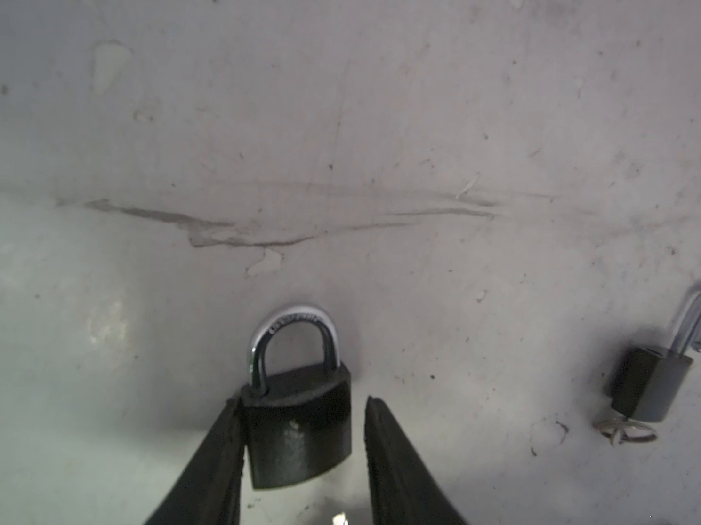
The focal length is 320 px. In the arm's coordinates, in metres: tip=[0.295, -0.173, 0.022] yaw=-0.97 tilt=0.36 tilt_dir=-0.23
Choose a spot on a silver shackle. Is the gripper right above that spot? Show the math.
Silver shackle: pixel (299, 311)
Going straight down, the gripper lands at: (306, 422)
Offset right in the picture ~ 0.000 m
Offset up in the picture ~ 0.030 m
Picture right, in the arm's axes = (cos(yaw), sin(yaw)) = (cos(-0.97), sin(-0.97)) = (0.565, -0.825)
Picture up, in the arm's axes = (-sin(yaw), cos(yaw)) = (0.825, 0.565)
Move = offset right * picture right + offset up * picture up = 0.000 * (0.565, -0.825) + 0.030 * (0.825, 0.565) = (0.025, 0.017) m
New position = tip + move = (0.295, -0.173) + (0.025, 0.017) = (0.320, -0.156) m
Distance to move = sqrt(0.025**2 + 0.017**2) = 0.030 m
Lined up (within 0.02 m)? 0.030 >= 0.02, so no
